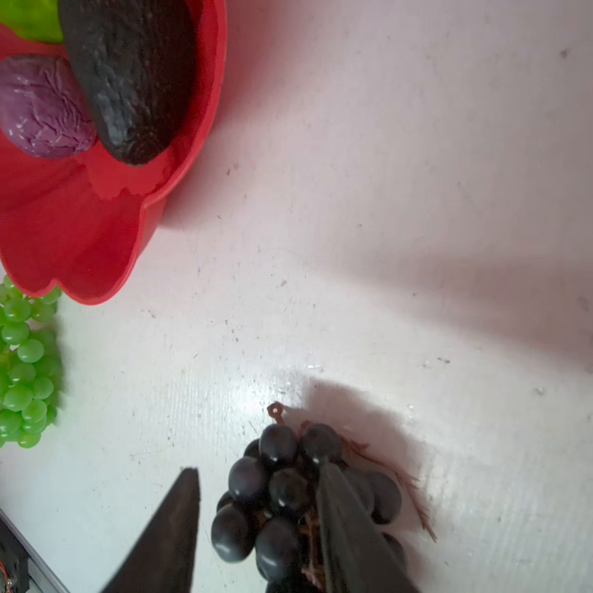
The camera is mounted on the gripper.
Closer to the jaws, the red flower-shaped fruit bowl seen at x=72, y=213 or is it the black avocado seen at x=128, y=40?
The black avocado.
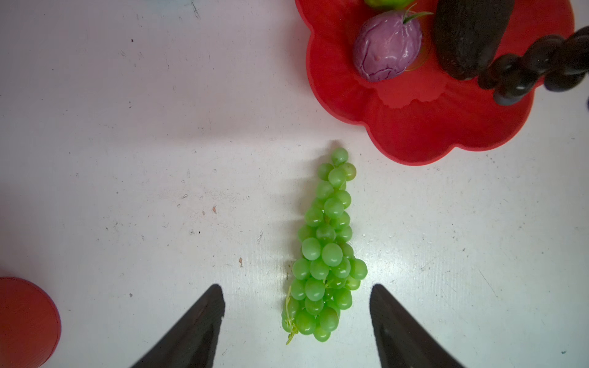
Closer to the jaws, the wrinkled purple round fruit or is it the black avocado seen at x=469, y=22?
The wrinkled purple round fruit.
